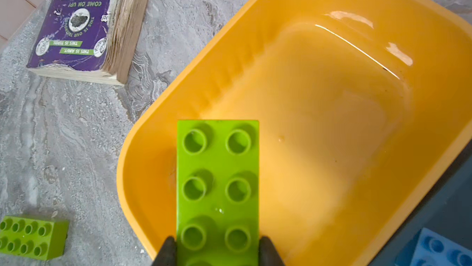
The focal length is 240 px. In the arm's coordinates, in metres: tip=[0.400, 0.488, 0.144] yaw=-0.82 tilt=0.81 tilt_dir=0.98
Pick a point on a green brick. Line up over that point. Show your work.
Green brick: pixel (217, 164)
Going straight down, the gripper lands at: (214, 249)
Gap right in the image ≈ 0.005 m
Gap up in the image ≈ 0.030 m
Image right, in the arm's axes = (cos(yaw), sin(yaw)) = (cos(-0.82), sin(-0.82)) = (0.682, -0.731)
Image up, in the arm's axes = (-sin(yaw), cos(yaw)) = (0.731, 0.682)
Move = gap right × image right + gap up × image up = 0.005 × (0.682, -0.731) + 0.030 × (0.731, 0.682) = (0.025, 0.017) m
Goal = tip + move = (0.400, 0.488) + (0.025, 0.017) = (0.425, 0.505) m
Distance to move = √(0.025² + 0.017²) = 0.030 m
Already lined up (within 0.02 m)? 0.030 ≥ 0.02, so no
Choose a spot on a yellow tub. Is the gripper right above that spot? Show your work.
Yellow tub: pixel (261, 47)
Going straight down, the gripper lands at: (214, 249)
Gap right in the image ≈ 0.023 m
Gap up in the image ≈ 0.151 m
Image right, in the arm's axes = (cos(yaw), sin(yaw)) = (cos(-0.82), sin(-0.82)) = (0.682, -0.731)
Image up, in the arm's axes = (-sin(yaw), cos(yaw)) = (0.731, 0.682)
Move = gap right × image right + gap up × image up = 0.023 × (0.682, -0.731) + 0.151 × (0.731, 0.682) = (0.126, 0.086) m
Goal = tip + move = (0.400, 0.488) + (0.126, 0.086) = (0.526, 0.574) m
Distance to move = √(0.126² + 0.086²) = 0.153 m
Lined up (within 0.02 m)? 0.153 ≥ 0.02, so no
